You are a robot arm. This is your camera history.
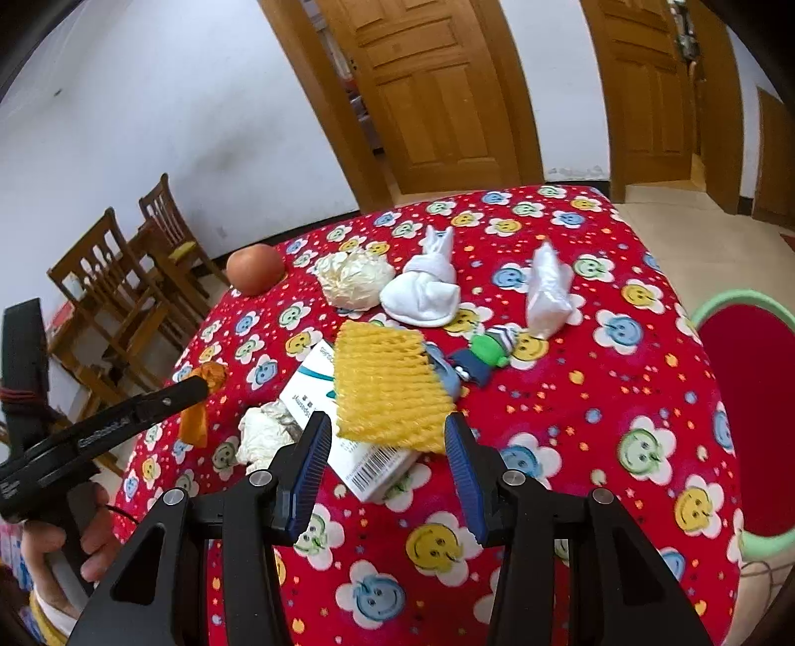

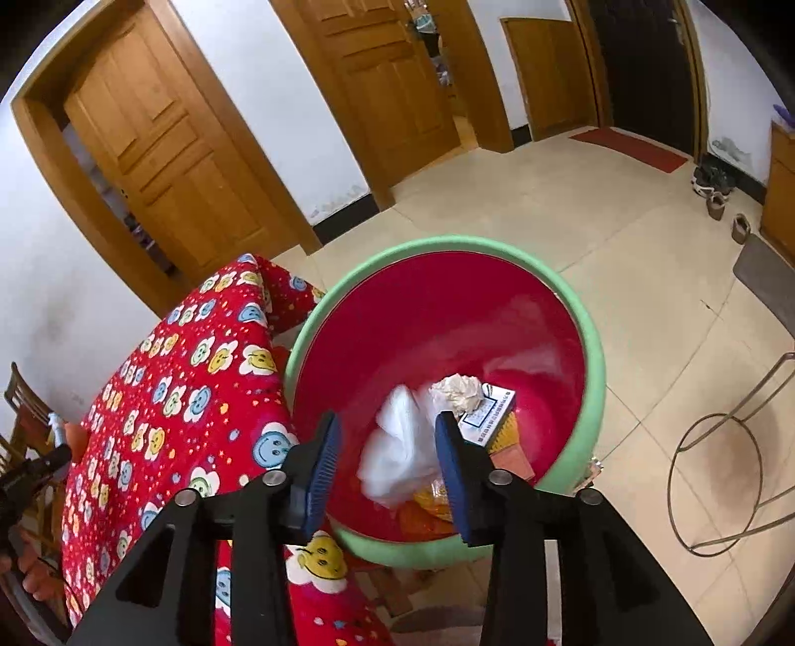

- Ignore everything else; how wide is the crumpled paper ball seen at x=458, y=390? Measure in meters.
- Roughly 0.056 meters.
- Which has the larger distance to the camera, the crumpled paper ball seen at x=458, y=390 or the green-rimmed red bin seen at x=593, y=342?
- The crumpled paper ball.
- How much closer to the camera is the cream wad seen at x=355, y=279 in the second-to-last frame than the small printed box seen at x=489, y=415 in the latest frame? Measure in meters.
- 0.122 meters.
